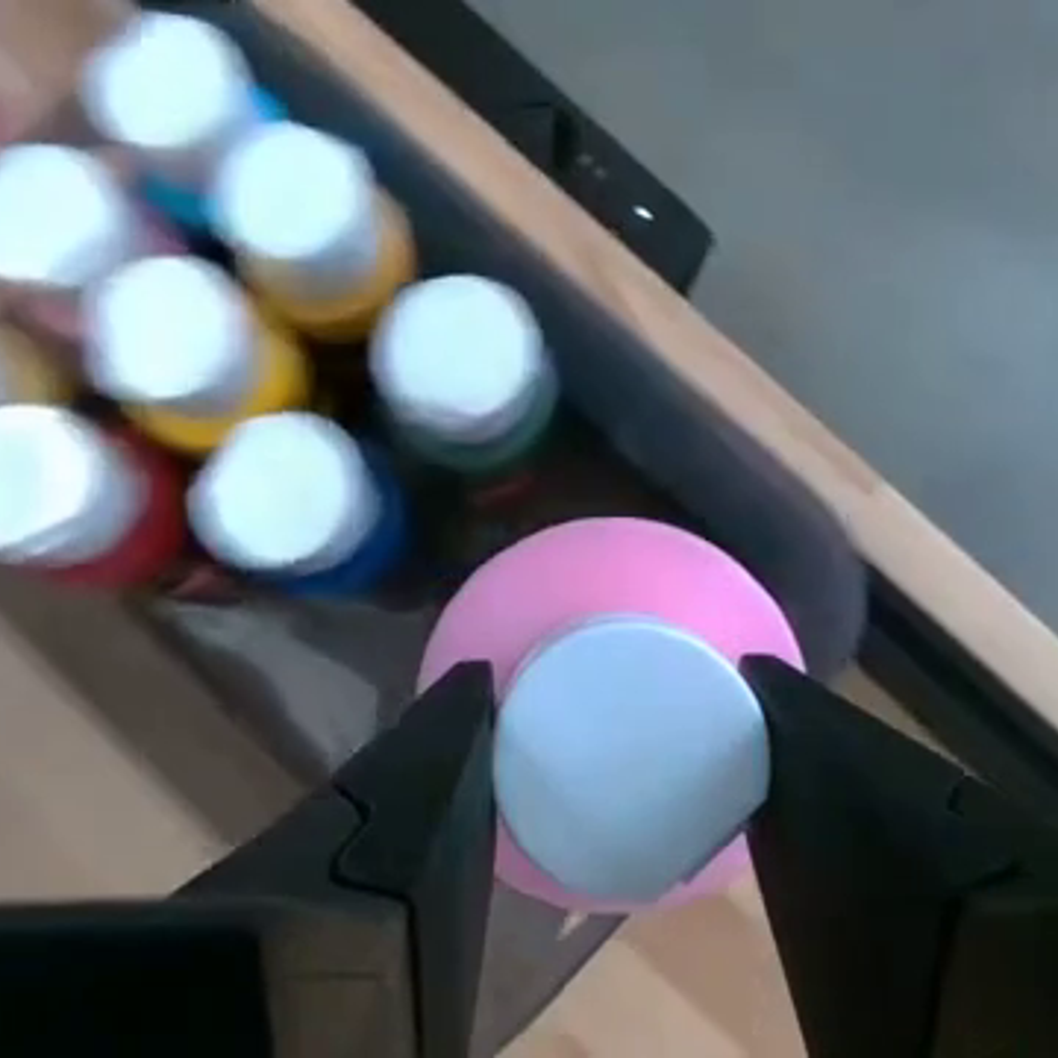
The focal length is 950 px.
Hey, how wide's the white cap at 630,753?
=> About 2.7cm across.
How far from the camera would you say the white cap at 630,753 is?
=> Roughly 9.1cm.
